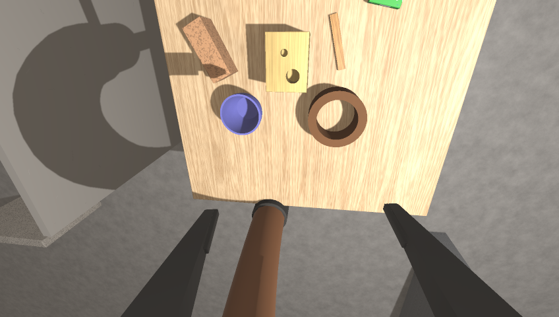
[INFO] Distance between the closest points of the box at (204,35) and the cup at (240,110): 3 centimetres
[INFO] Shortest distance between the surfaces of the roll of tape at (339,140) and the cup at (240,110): 9 centimetres
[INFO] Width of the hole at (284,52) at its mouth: 1 centimetre
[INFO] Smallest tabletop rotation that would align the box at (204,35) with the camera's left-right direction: 63 degrees
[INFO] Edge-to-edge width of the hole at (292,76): 2 centimetres
